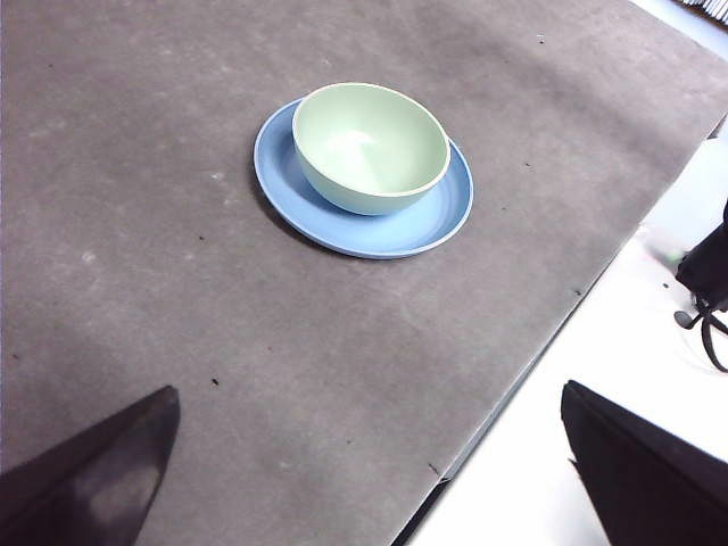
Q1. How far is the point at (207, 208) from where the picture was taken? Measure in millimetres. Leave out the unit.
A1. 431

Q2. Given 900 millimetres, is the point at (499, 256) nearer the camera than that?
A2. Yep

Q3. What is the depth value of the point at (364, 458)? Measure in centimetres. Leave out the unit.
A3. 34.6

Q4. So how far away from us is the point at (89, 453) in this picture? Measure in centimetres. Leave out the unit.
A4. 9.0

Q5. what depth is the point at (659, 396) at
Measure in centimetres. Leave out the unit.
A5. 43.0

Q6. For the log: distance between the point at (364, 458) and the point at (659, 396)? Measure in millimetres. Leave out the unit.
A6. 258

